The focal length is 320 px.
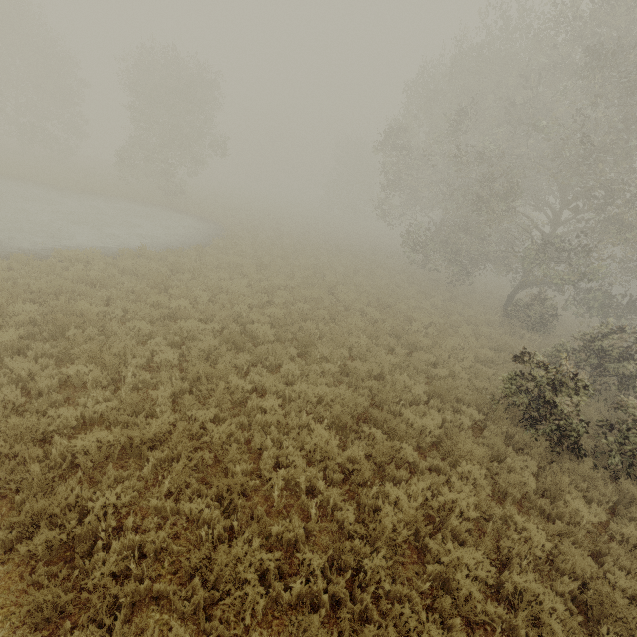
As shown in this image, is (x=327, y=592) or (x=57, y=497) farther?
(x=327, y=592)

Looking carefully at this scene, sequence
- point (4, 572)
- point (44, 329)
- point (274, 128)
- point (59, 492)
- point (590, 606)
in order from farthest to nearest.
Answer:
point (274, 128) → point (44, 329) → point (590, 606) → point (59, 492) → point (4, 572)

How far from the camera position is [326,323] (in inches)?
488

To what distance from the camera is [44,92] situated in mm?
27781

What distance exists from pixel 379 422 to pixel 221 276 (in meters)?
9.73

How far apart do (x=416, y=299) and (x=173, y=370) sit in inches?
550

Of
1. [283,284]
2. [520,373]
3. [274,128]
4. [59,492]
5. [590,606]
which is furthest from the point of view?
[274,128]

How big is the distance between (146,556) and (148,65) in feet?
106

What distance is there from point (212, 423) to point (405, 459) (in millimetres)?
4181

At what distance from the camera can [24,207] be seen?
57.0 feet

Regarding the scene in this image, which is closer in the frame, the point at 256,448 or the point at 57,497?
the point at 57,497

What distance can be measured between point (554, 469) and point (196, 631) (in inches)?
316

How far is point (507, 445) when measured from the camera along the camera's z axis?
8305mm

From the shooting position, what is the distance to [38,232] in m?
14.4

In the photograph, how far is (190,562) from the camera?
166 inches

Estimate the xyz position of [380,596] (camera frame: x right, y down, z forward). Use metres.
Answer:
(0.87, 3.88, 4.44)

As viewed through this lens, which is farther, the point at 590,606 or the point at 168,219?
the point at 168,219

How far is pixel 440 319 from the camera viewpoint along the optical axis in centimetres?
1516

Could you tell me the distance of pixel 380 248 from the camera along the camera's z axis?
105 feet

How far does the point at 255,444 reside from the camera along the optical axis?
6.16 metres

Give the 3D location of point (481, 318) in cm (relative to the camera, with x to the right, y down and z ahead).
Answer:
(886, -3, 1734)

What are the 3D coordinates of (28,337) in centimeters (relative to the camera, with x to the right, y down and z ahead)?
(-680, 45, 746)
